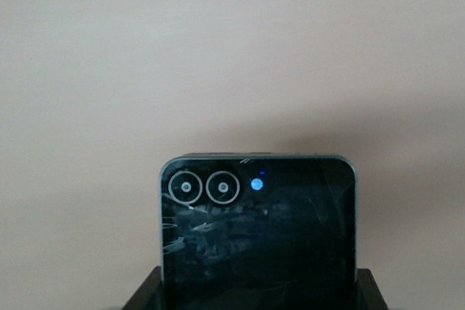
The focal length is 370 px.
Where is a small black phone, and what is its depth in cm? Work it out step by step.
Position in the image: (260, 225)
Endpoints: (163, 260), (355, 260)
Size in pixels = 355 - 163 = 192 px
Actual size ~ 7.2 cm
Distance = focal length * actual size / size in pixels = 370 * 7.2 / 192 = 13.9 cm
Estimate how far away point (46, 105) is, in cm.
25.9
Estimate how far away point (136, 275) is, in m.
0.286
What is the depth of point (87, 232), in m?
0.277
